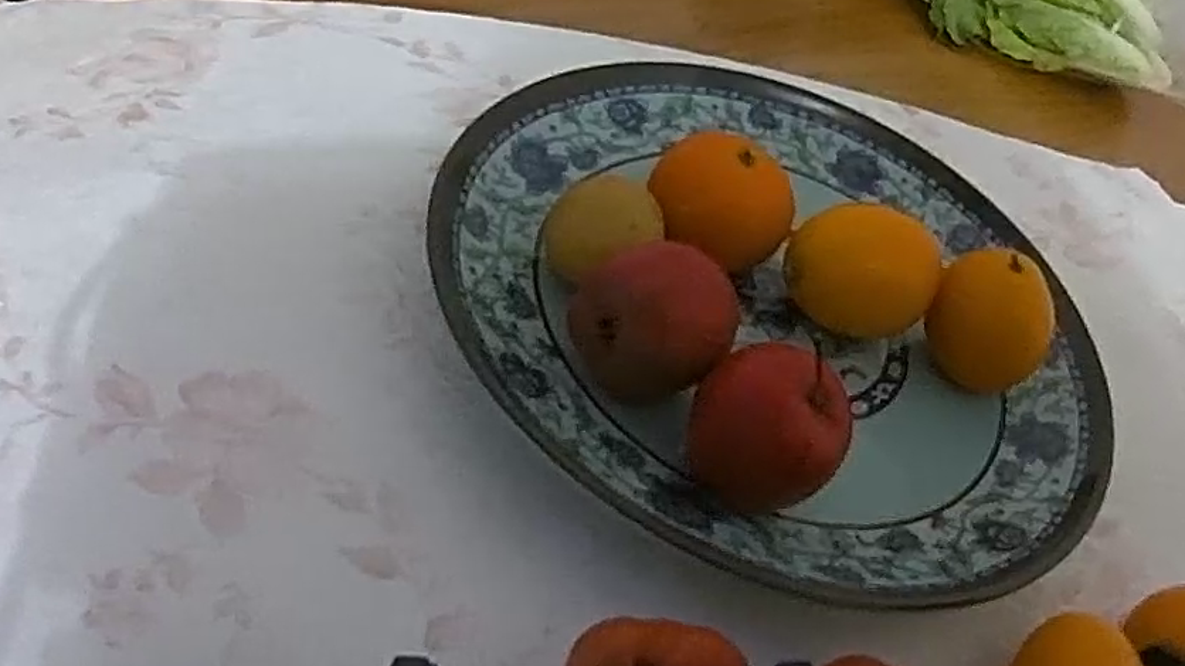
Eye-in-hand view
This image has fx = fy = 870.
Prompt: If the robot must leave behind whichever item appears nearer the top of the photo, which of the red fruit near (768,428) or the yellow fruit near (862,261) does it take?
Response: The red fruit.

Prompt: A person stands in front of the camera, facing it. Which of their hands, right or left, is farther from the yellow fruit near (862,261)?
Response: Right.

